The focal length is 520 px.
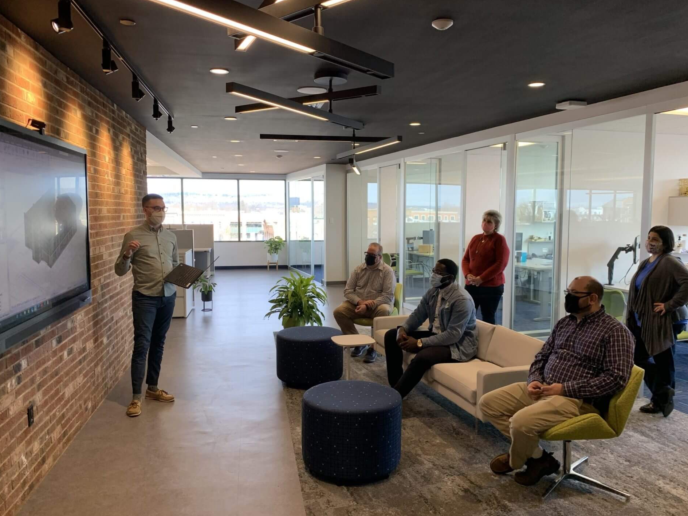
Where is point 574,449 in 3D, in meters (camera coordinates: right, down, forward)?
(1.54, 1.28, 3.50)

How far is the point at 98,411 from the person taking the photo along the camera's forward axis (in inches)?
163

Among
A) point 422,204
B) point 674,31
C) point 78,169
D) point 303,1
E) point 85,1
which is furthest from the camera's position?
point 422,204

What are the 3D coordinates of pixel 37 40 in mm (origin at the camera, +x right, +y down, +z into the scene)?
(-1861, -1317, 3147)

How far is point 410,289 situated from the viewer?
9111 millimetres

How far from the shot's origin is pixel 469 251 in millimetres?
5776

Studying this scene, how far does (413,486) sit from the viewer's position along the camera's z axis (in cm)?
301

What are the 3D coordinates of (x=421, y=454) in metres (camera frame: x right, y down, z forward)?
(0.51, 1.28, 3.41)

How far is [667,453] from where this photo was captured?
3454 millimetres

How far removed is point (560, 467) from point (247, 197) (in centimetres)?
1296

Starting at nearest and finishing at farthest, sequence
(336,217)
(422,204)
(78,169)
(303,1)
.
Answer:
(303,1) < (78,169) < (422,204) < (336,217)

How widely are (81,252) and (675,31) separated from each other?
4.07 m

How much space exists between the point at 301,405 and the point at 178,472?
1171mm

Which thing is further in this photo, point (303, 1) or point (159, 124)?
point (159, 124)

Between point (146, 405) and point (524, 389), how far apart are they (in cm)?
297

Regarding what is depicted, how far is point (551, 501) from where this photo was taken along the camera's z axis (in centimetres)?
285

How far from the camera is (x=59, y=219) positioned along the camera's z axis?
3263 mm

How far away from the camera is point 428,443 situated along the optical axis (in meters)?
3.57

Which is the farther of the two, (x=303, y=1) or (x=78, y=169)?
(x=78, y=169)

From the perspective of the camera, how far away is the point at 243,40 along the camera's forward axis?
2571 mm

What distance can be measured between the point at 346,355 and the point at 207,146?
17.1ft

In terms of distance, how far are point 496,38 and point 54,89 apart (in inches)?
113

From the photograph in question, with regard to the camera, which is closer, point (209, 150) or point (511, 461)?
point (511, 461)
